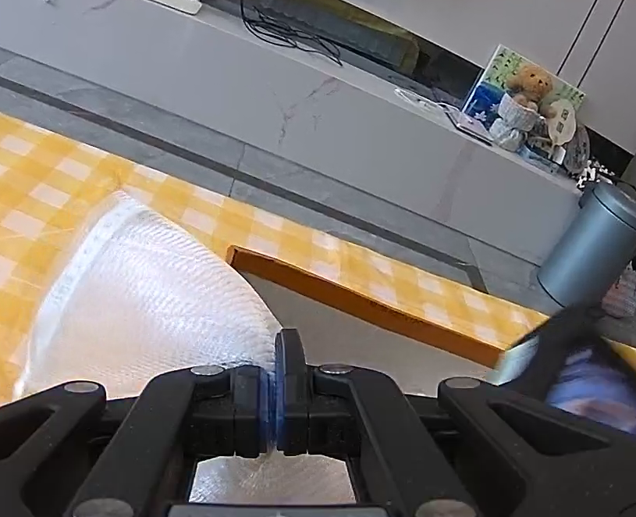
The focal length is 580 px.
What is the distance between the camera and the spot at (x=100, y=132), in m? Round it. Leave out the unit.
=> 1.34
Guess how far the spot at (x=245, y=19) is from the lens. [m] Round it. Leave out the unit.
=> 1.65
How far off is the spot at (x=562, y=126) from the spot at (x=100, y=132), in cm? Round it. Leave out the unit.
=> 144
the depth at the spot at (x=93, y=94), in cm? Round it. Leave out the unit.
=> 149
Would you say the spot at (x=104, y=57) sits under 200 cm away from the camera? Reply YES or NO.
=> YES.
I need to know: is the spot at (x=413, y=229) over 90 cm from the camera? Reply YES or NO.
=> YES.
